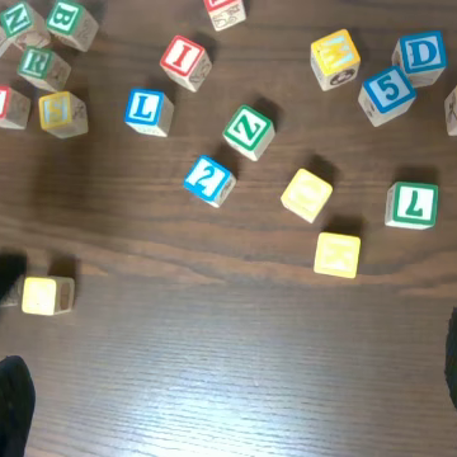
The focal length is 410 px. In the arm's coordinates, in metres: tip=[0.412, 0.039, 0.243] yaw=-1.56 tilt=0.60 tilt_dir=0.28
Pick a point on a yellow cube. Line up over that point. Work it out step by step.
Yellow cube: at (307, 194)
Spot straight below the gripper: (280, 312)
Offset right in the picture ≈ 0.023 m
Offset up in the picture ≈ 0.090 m
Picture right, in the arm's axes = (cos(yaw), sin(yaw)) = (cos(-1.56), sin(-1.56)) = (0.011, -1.000)
Picture up, in the arm's axes = (-sin(yaw), cos(yaw)) = (1.000, 0.011)
Move = offset right × picture right + offset up × picture up = 0.023 × (0.011, -1.000) + 0.090 × (1.000, 0.011) = (0.090, -0.022) m
New position = tip + move = (0.412, 0.039) + (0.090, -0.022) = (0.502, 0.017) m
Length of the move = √(0.090² + (-0.022)²) = 0.093 m
Already lined up (within 0.02 m)? 0.093 ≥ 0.02, so no
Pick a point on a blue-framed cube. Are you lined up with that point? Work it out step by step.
Blue-framed cube: at (208, 179)
Spot straight below the gripper: (280, 312)
Offset right in the picture ≈ -0.055 m
Offset up in the picture ≈ 0.105 m
Picture right, in the arm's axes = (cos(yaw), sin(yaw)) = (cos(-1.56), sin(-1.56)) = (0.011, -1.000)
Picture up, in the arm's axes = (-sin(yaw), cos(yaw)) = (1.000, 0.011)
Move = offset right × picture right + offset up × picture up = -0.055 × (0.011, -1.000) + 0.105 × (1.000, 0.011) = (0.104, 0.056) m
New position = tip + move = (0.412, 0.039) + (0.104, 0.056) = (0.516, 0.095) m
Length of the move = √(0.104² + 0.056²) = 0.118 m
Lined up (within 0.02 m)? 0.118 ≥ 0.02, so no
